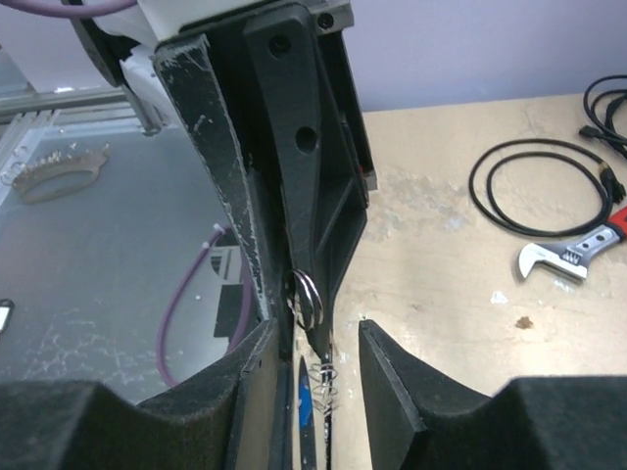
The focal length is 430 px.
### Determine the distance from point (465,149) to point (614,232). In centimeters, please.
about 21.7 cm

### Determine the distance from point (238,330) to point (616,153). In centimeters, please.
about 53.5 cm

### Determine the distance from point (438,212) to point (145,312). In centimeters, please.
about 37.9 cm

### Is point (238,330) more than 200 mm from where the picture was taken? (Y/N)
Y

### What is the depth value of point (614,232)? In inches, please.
about 18.4 in

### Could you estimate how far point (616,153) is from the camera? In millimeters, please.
about 549 mm

